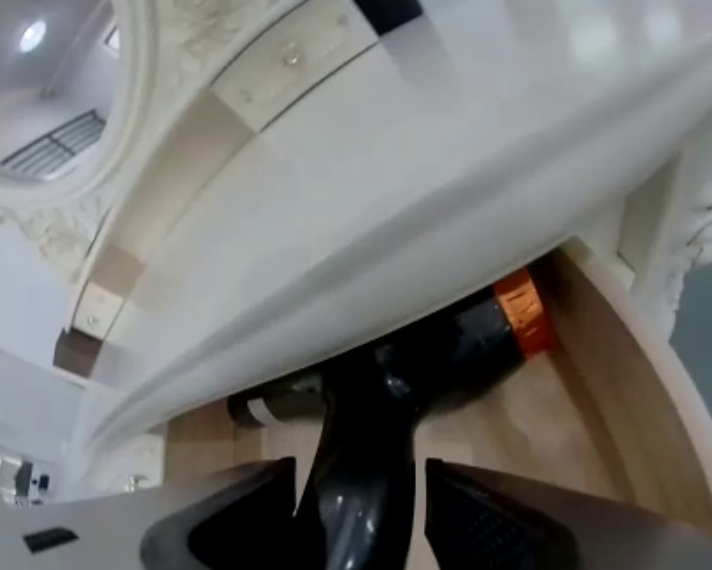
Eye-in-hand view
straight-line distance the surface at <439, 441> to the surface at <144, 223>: 56.4 centimetres
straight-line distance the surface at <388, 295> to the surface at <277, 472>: 8.1 centimetres
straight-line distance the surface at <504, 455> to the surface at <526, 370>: 5.0 centimetres
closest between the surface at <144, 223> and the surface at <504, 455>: the surface at <504, 455>
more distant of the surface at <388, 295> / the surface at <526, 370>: the surface at <526, 370>
